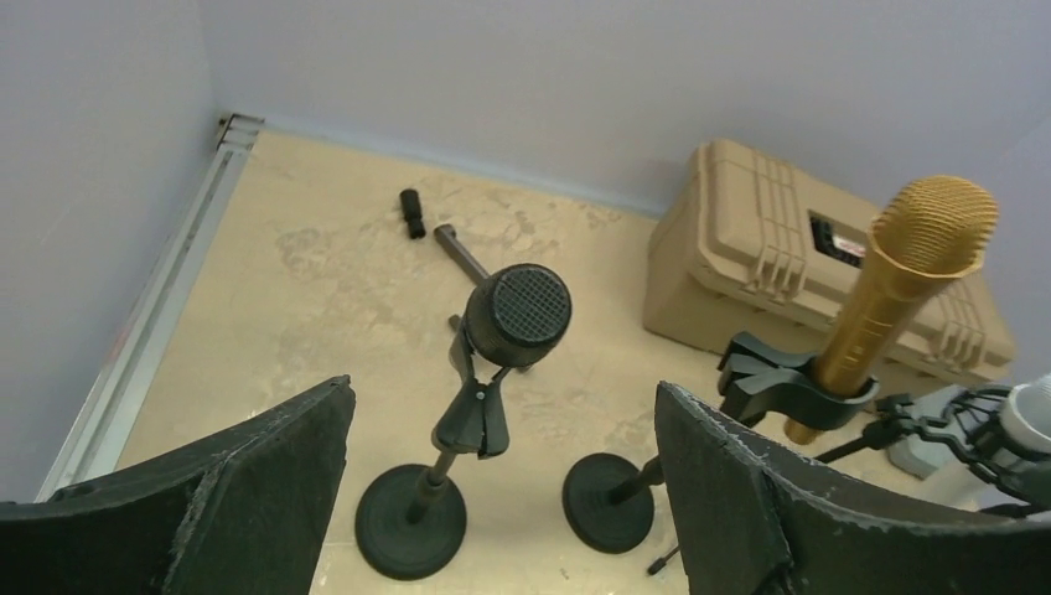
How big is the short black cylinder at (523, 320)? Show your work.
Real size ≈ 4.0 cm
Edges: (483, 280), (552, 349)
Size in pixels = √((552 - 483)² + (349 - 280)²) = 98 px
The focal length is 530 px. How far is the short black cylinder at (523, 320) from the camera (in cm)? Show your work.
Distance = focal length · real size / size in pixels = 530 · 4.0 / 98 = 21.6 cm
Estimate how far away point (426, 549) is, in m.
0.512
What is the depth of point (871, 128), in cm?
81.5
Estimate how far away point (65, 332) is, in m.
0.492
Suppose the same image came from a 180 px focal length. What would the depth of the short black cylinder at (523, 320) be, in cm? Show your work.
Distance = focal length · real size / size in pixels = 180 · 4.0 / 98 = 7.3 cm
